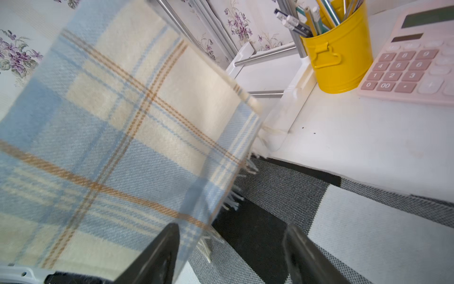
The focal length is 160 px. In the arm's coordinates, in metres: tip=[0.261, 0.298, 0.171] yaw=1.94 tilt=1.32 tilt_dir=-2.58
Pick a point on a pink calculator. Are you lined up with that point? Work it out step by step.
Pink calculator: at (410, 73)
Going straight down, the gripper lands at: (314, 272)
Error right in the image ≈ 0.207 m
Error up in the image ≈ 0.191 m
Image right, in the arm's axes = (cos(yaw), sin(yaw)) = (cos(1.94), sin(1.94)) = (-0.361, 0.933)
Image up, in the arm's axes = (-sin(yaw), cos(yaw)) = (-0.933, -0.361)
Move = error right × image right + error up × image up = 0.207 × (-0.361, 0.933) + 0.191 × (-0.933, -0.361) = (-0.253, 0.124) m
New position = tip + move = (0.261, 0.298) + (-0.253, 0.124) = (0.008, 0.422) m
Distance to move = √((-0.253)² + 0.124²) = 0.282 m
Lined up (within 0.02 m)? 0.282 ≥ 0.02, so no
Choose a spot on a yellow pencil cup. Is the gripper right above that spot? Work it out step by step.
Yellow pencil cup: at (339, 50)
Going straight down, the gripper lands at: (314, 272)
Error right in the image ≈ 0.149 m
Error up in the image ≈ 0.235 m
Image right, in the arm's axes = (cos(yaw), sin(yaw)) = (cos(1.94), sin(1.94)) = (-0.361, 0.933)
Image up, in the arm's axes = (-sin(yaw), cos(yaw)) = (-0.933, -0.361)
Move = error right × image right + error up × image up = 0.149 × (-0.361, 0.933) + 0.235 × (-0.933, -0.361) = (-0.273, 0.054) m
New position = tip + move = (0.261, 0.298) + (-0.273, 0.054) = (-0.012, 0.352) m
Distance to move = √((-0.273)² + 0.054²) = 0.278 m
Lined up (within 0.02 m)? 0.278 ≥ 0.02, so no
